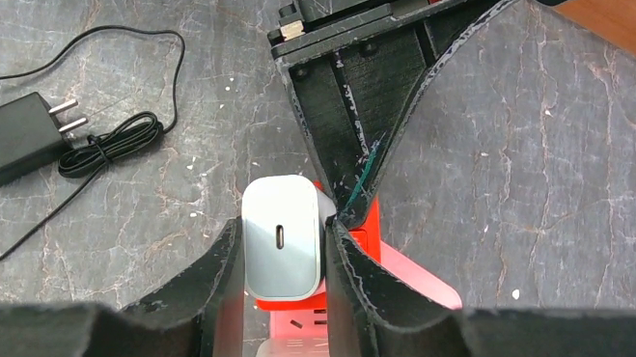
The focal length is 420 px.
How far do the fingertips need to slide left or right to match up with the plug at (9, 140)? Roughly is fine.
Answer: left by 15 cm
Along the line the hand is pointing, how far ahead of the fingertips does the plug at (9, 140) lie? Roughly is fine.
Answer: 8 cm
